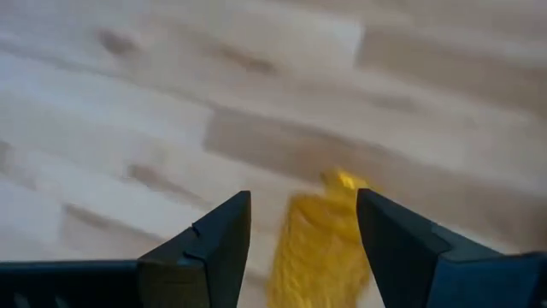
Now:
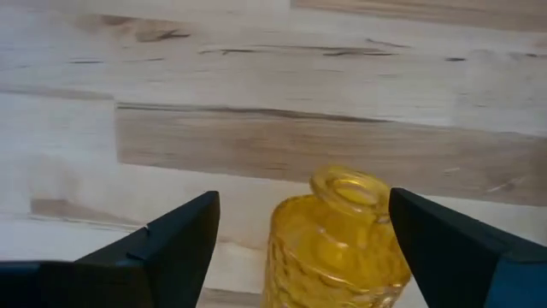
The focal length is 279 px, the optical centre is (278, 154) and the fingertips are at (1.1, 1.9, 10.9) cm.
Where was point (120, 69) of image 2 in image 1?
[225, 84]
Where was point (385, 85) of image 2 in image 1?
[414, 131]
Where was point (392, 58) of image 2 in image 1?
[423, 113]
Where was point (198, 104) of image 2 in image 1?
[273, 118]
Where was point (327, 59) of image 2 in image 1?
[375, 105]
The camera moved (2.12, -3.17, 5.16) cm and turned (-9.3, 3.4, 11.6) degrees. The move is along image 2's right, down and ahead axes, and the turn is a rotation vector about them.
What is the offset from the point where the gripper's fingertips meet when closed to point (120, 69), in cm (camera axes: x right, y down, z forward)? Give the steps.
Same point in image 1: (225, 84)
Lens distortion: small
Without the rotation = (225, 84) rotated by (9.3, -3.4, -11.6) degrees = (186, 47)
Shift in x = 186 − 120 = 66 px
Pixels from centre = 186 − 278 = -92 px
Depth = (focal length × move right − pixels from centre × move ahead) / shift = (279 × 2.12 − (-92) × 5.16) / 66 = (591.48 − (-474.72)) / 66 = 1066.2 / 66 = 16.2 cm
Right of the camera = (x − centre x) × depth / focal length = (120 − 278) × 16.2 / 279 = -9.2 cm
Down from the camera = (y − centre y) × depth / focal length = (69 − 154) × 16.2 / 279 = -4.9 cm
Offset = (right, down, depth) − fingertips = (-9.2, -4.9, 16.2) − (1.1, 1.9, 10.9) = (-10.3, -6.8, 5.3) cm
Would closing now pinch that exact spot? no
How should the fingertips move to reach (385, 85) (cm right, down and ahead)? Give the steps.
Same point in image 1: (414, 131)
Lens distortion: small
Without the rotation = (414, 131) rotated by (9.3, -3.4, -11.6) degrees = (386, 60)
Shift in y = 60 − 85 = -25 px
Pixels from centre = 60 − 154 = -94 px
Depth = (focal length × move down − pixels from centre × move ahead) / shift = (279 × (-3.17) − (-94) × 5.16) / (-25) = (-884.43 − (-485.04)) / (-25) = -399.39 / (-25) = 16.0 cm
Right of the camera = (x − centre x) × depth / focal length = (385 − 278) × 16.0 / 279 = 6.1 cm
Down from the camera = (y − centre y) × depth / focal length = (85 − 154) × 16.0 / 279 = -4.0 cm
Offset = (right, down, depth) − fingertips = (6.1, -4.0, 16.0) − (1.1, 1.9, 10.9) = (5.0, -5.9, 5.1) cm
Would closing now pinch that exact spot? no
